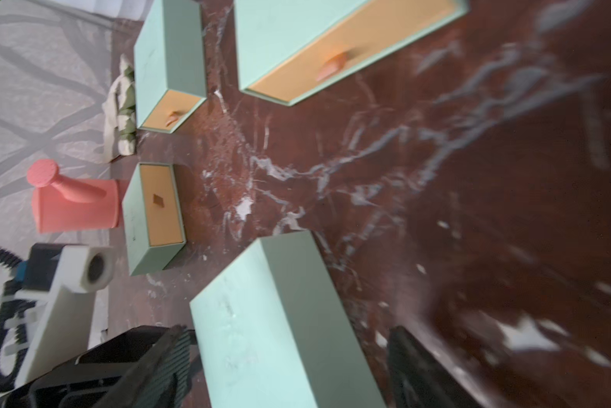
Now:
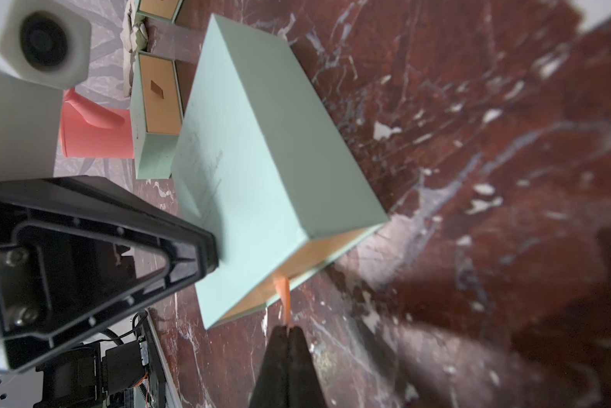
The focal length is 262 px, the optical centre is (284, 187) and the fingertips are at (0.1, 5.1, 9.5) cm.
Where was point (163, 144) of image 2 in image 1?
[165, 252]
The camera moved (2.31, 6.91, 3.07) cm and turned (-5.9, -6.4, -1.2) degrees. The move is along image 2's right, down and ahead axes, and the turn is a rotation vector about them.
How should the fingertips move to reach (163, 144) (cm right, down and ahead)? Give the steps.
In image 1: (165, 252)
Lens distortion: small, but non-square pixels can throw off triangulation
Estimated depth ≈ 25.5 cm
Right of the camera ≈ -11.8 cm
Down from the camera ≈ -3.9 cm
Offset = (right, down, depth) − fingertips = (-11.8, -3.9, 25.5) − (0.1, 5.1, 9.5) = (-11.9, -9.0, 16.0) cm
Between the fingers? no
